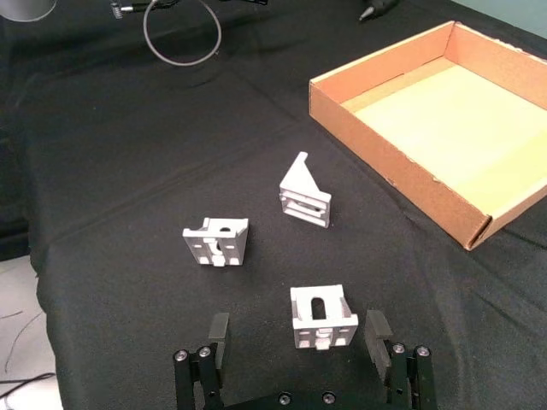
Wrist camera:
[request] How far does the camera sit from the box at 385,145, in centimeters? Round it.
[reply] The box at 385,145 is at a depth of 27 centimeters.
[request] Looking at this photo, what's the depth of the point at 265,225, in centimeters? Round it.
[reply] From the lens, the point at 265,225 is about 27 centimeters away.
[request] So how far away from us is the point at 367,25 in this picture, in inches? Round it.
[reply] The distance from the camera to the point at 367,25 is 18 inches.
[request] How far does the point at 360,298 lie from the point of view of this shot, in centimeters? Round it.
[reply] The z-distance from the camera to the point at 360,298 is 23 centimeters.
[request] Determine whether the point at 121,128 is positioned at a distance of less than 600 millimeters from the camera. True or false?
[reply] True
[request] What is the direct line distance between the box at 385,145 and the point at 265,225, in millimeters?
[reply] The vector from the box at 385,145 to the point at 265,225 has a length of 117 millimeters.
